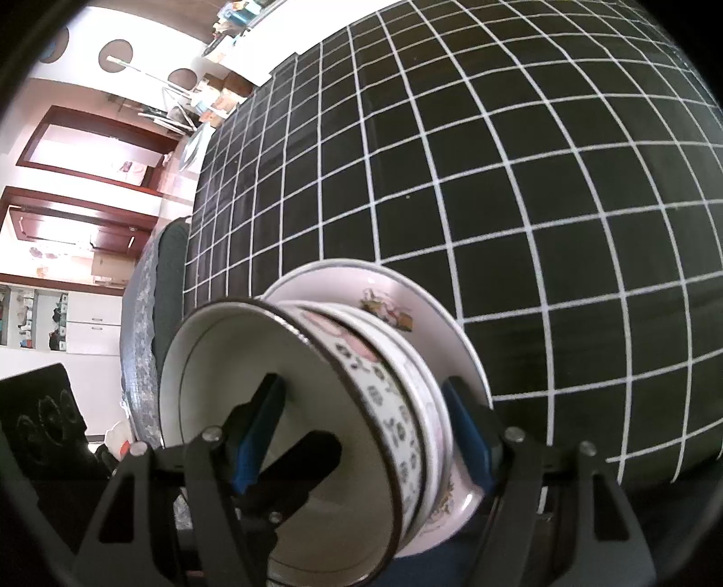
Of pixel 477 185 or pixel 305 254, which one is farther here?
pixel 305 254

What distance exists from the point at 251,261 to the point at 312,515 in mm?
260

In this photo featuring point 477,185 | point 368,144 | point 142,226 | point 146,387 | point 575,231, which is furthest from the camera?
point 142,226

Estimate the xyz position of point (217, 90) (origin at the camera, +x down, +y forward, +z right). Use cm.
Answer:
(-130.8, 110.7, -89.0)

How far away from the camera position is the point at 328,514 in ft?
0.35

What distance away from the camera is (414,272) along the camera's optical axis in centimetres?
18.4

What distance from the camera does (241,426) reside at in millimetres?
81

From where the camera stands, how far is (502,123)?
0.15 meters

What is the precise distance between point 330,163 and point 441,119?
0.11 metres

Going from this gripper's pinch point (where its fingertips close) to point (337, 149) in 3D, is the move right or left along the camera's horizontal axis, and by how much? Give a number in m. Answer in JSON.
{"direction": "left", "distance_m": 0.027}

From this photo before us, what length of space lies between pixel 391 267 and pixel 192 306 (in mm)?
341

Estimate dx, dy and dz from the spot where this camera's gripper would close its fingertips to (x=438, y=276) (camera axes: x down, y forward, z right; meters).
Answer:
(-0.056, 0.045, 0.048)

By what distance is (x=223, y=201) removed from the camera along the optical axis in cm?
35.3

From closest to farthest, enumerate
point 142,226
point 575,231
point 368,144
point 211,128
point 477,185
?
point 575,231, point 477,185, point 368,144, point 211,128, point 142,226

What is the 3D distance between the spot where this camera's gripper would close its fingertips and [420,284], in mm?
82

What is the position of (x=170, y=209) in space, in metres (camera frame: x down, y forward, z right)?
(-0.879, 1.954, -1.764)

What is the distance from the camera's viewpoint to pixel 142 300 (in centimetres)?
58.1

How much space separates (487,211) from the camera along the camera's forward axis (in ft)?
0.52

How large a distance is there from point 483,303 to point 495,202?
0.07 metres

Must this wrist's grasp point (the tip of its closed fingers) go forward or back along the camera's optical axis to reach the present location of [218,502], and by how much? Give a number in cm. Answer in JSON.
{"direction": "back", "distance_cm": 8.3}

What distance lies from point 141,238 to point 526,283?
3262 mm

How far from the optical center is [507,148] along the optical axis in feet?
0.49

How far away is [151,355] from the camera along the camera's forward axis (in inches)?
20.04

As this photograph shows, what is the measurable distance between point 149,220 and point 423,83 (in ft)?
9.61

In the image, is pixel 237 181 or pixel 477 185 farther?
pixel 237 181

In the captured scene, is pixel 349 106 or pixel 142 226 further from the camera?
pixel 142 226

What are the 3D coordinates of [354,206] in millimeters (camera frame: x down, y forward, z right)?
(-82, 217, -8)
